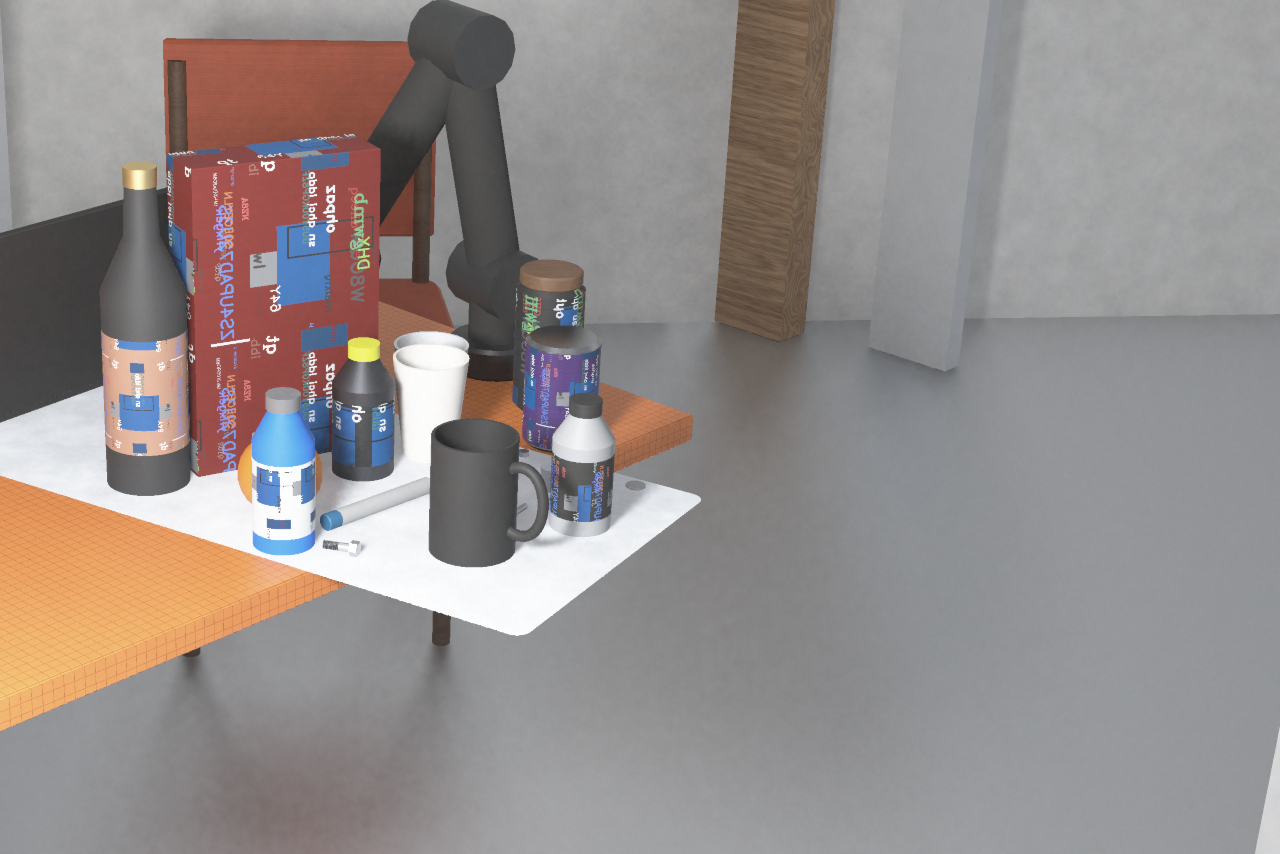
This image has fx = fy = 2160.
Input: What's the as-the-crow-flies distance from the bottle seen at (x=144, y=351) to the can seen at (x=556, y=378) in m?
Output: I'd say 0.40 meters.
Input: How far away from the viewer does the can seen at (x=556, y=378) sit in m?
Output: Roughly 2.09 meters.
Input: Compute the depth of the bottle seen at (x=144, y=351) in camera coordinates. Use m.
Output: Estimated at 1.92 meters.
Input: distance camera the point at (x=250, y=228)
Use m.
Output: Approximately 1.96 meters.
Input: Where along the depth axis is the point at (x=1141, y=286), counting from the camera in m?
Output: 4.97 meters or so.
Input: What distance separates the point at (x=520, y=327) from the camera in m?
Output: Its depth is about 2.18 meters.
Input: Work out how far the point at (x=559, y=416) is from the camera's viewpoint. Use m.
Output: 2.10 meters from the camera.
